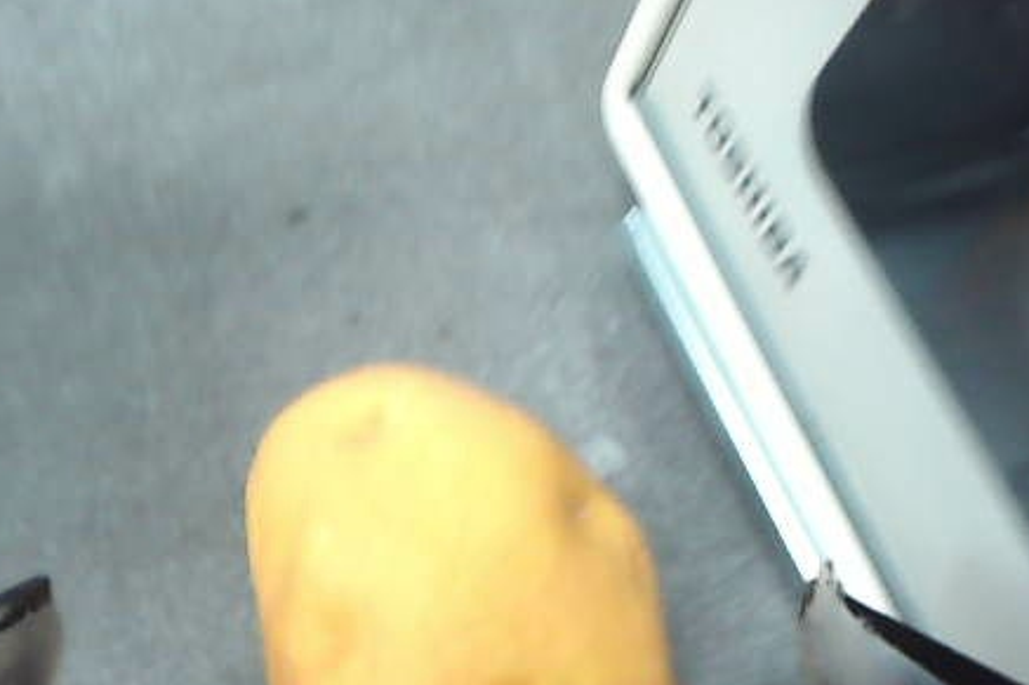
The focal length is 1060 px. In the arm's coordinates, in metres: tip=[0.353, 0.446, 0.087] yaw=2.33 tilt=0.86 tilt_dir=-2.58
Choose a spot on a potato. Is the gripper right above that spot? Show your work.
Potato: at (465, 643)
Spot straight below the gripper: (421, 618)
Gap right in the image ≈ 0.005 m
Gap up in the image ≈ -0.003 m
Image right, in the arm's axes = (cos(yaw), sin(yaw)) = (cos(2.33), sin(2.33)) = (-0.688, 0.725)
Image up, in the arm's axes = (-sin(yaw), cos(yaw)) = (-0.725, -0.688)
Move = gap right · image right + gap up · image up = 0.005 · (-0.688, 0.725) + (-0.003) · (-0.725, -0.688) = (-0.001, 0.006) m
Target = tip + move = (0.353, 0.446) + (-0.001, 0.006) = (0.352, 0.452) m
Length of the move = √((-0.001)² + 0.006²) = 0.006 m
Lined up (within 0.02 m)? 0.006 < 0.02, so yes
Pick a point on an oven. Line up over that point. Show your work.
Oven: at (771, 147)
Spot straight below the gripper: (421, 618)
Gap right in the image ≈ 0.053 m
Gap up in the image ≈ 0.078 m
Image right, in the arm's axes = (cos(yaw), sin(yaw)) = (cos(2.33), sin(2.33)) = (-0.688, 0.725)
Image up, in the arm's axes = (-sin(yaw), cos(yaw)) = (-0.725, -0.688)
Move = gap right · image right + gap up · image up = 0.053 · (-0.688, 0.725) + 0.078 · (-0.725, -0.688) = (-0.093, -0.015) m
Target = tip + move = (0.353, 0.446) + (-0.093, -0.015) = (0.260, 0.431) m
Length of the move = √((-0.093)² + (-0.015)²) = 0.094 m
Lined up already (within 0.02 m)? 0.094 ≥ 0.02, so no
